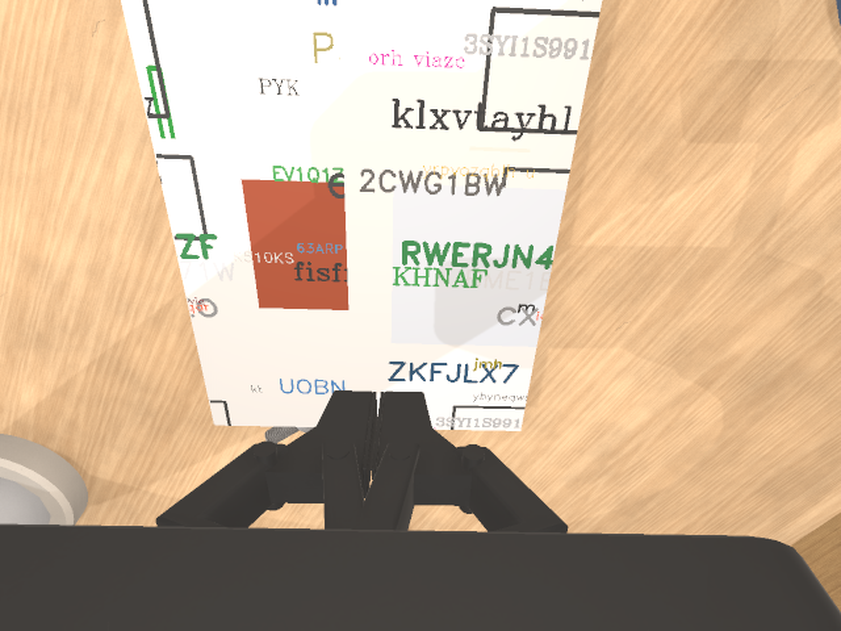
Tool tip moves 77 mm along its heading. Still short of the book afterwards?
Answer:
yes
whats the distance to pixel <225, 389> from the gripper fingers
(in mm) Number only.
Answer:
162
How far away along the pointing direction is pixel <167, 122> from the gripper fingertips in mm? Number only.
Answer:
107
Estimate the sideways and vertical offset of the book from the gripper's line of sight. (in mm)
Answer:
14 left and 21 up
pointing line of jaws within 40 mm of pixel <167, 122>
Answer:
no
Give the sideways, vertical and forward/back distances from the fingertips to pixel <653, 469>. (in mm)
Answer:
164 right, 175 down and 141 forward
